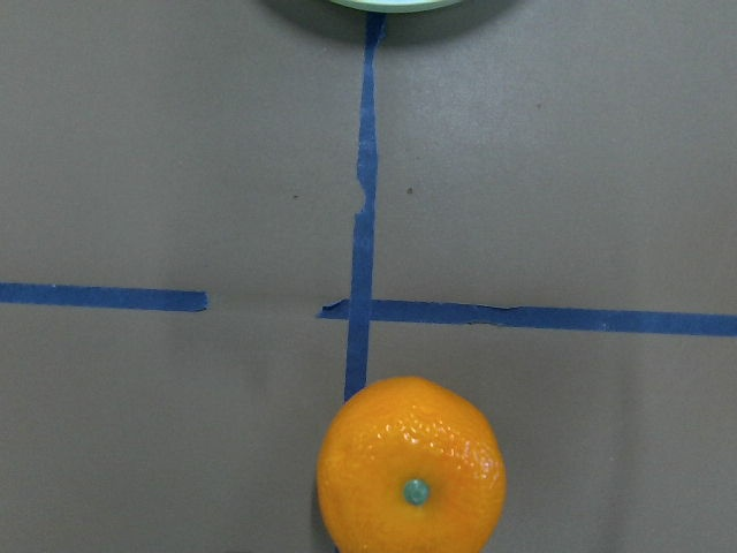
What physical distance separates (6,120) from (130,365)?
0.455ft

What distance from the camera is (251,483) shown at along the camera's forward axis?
9.54 inches

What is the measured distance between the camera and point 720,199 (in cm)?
24.8

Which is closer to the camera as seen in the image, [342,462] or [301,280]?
[342,462]

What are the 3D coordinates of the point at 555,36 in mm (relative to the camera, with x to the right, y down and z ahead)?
(90, -116, 258)

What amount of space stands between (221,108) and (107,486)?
0.186 meters

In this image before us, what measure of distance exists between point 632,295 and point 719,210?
58 millimetres

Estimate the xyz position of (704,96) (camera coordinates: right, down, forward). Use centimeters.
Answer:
(15.9, -8.5, 25.3)

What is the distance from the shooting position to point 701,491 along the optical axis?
0.772 feet

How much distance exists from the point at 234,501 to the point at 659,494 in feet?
0.624

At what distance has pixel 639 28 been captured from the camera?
25.7 cm

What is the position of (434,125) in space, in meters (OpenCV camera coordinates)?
(0.031, -0.072, 0.256)

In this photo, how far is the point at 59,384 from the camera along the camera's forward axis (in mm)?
250

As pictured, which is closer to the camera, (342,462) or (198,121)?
(342,462)

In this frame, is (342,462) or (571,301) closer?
(342,462)

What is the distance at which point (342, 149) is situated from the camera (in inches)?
10.08

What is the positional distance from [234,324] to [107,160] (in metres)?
0.102

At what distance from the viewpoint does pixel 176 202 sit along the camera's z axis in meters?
0.256

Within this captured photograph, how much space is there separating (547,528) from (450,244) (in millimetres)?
134

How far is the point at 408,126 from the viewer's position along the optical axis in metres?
0.256

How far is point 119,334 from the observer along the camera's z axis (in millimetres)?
251
